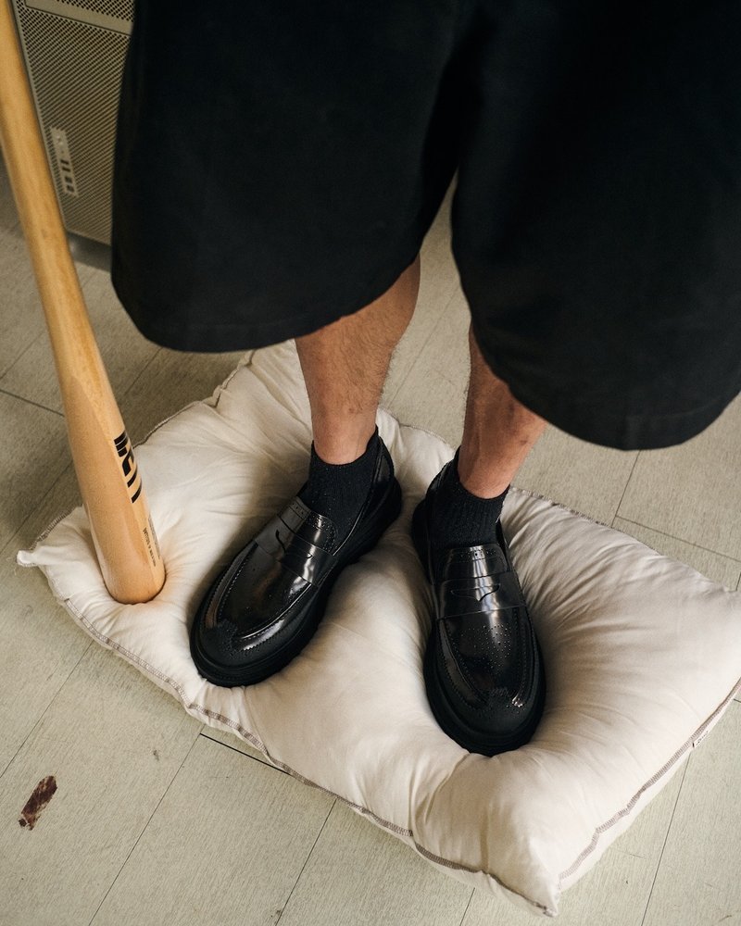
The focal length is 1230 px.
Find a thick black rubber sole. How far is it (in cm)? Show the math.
Position in the image: (445, 701)
Edges: (415, 508), (498, 753)
Apparent span = sqrt((498 - 415)**2 + (753 - 508)**2) = 259 px
Physical span ~ 22.6 cm
Depth = focal length * physical span / apparent span = 1230 * 22.6 / 259 = 107.3 cm
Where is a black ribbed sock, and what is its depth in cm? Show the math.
Position in the image: (340, 485)
Edges: (319, 513), (378, 435)
Apparent span = sqrt((378 - 319)**2 + (513 - 435)**2) = 98 px
Physical span ~ 8.9 cm
Depth = focal length * physical span / apparent span = 1230 * 8.9 / 98 = 111.7 cm
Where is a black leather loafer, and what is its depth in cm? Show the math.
Position in the image: (479, 644)
Edges: (448, 464), (501, 750)
Apparent span = sqrt((501 - 448)**2 + (750 - 464)**2) = 291 px
Physical span ~ 25.5 cm
Depth = focal length * physical span / apparent span = 1230 * 25.5 / 291 = 107.8 cm
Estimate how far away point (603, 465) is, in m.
1.348
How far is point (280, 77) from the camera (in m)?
0.767
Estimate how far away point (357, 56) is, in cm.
75.5
